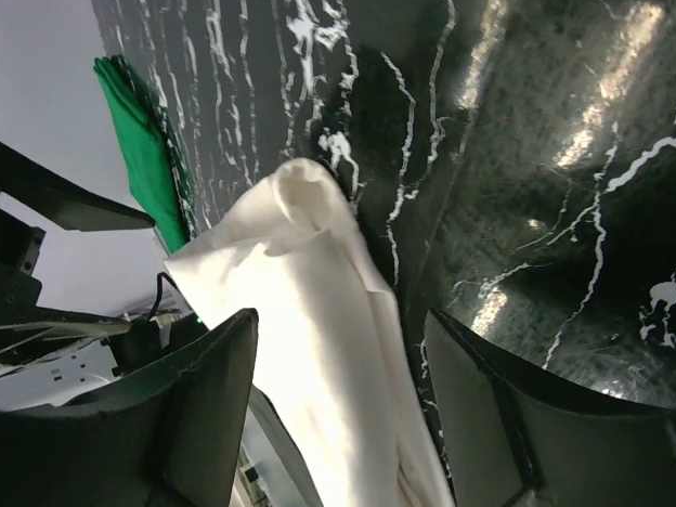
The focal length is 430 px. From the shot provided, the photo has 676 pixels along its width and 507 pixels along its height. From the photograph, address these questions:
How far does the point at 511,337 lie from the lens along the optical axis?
0.484 ft

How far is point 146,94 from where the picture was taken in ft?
1.564

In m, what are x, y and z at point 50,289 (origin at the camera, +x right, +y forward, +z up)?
(-0.564, 0.831, -0.071)

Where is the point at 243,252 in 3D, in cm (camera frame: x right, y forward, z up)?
(-5.3, 23.8, 0.0)

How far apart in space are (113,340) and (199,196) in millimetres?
275

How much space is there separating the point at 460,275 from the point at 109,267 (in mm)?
888

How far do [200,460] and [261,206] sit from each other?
0.185 metres

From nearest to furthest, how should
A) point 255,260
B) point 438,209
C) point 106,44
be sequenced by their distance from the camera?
1. point 438,209
2. point 255,260
3. point 106,44

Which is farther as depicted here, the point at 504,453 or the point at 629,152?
the point at 629,152

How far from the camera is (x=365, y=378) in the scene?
0.201 m

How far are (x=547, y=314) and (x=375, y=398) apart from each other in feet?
0.336

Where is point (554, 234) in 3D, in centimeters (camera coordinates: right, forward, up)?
(6.2, 11.9, 0.5)

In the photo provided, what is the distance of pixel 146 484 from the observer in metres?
0.066

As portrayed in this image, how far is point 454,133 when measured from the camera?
136 millimetres

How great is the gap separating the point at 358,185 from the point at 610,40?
11.5 cm

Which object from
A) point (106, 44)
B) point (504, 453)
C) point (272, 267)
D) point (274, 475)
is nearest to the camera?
point (504, 453)

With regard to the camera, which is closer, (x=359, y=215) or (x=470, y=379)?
(x=470, y=379)

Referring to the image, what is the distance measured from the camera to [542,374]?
3.36 inches

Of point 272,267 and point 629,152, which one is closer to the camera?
point 629,152

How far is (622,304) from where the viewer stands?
110mm

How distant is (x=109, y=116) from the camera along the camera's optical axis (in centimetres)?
67.7

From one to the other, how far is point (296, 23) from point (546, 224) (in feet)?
0.455

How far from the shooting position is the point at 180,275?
0.310 metres
